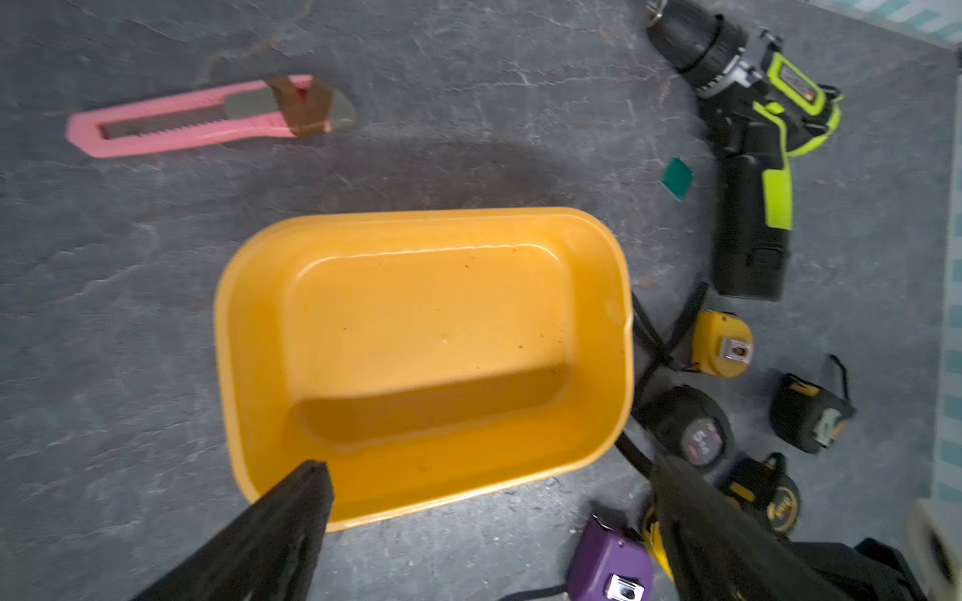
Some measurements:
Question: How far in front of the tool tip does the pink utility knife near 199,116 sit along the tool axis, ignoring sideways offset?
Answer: In the pointing direction, the distance still to close between the jaws and the pink utility knife near 199,116 is 172 mm.

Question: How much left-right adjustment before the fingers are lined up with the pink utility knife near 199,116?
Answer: In the left-right direction, the pink utility knife near 199,116 is displaced from the claw by 177 mm left.

